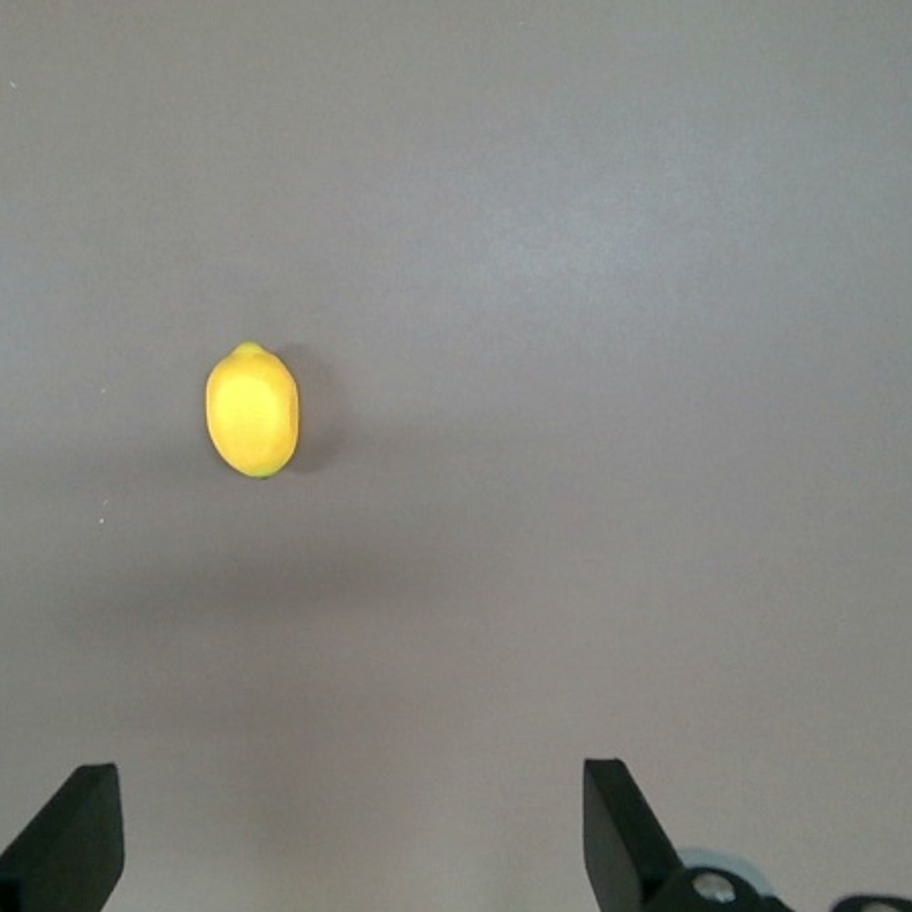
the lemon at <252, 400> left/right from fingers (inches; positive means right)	-3.4
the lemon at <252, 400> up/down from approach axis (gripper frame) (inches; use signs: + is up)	3.0
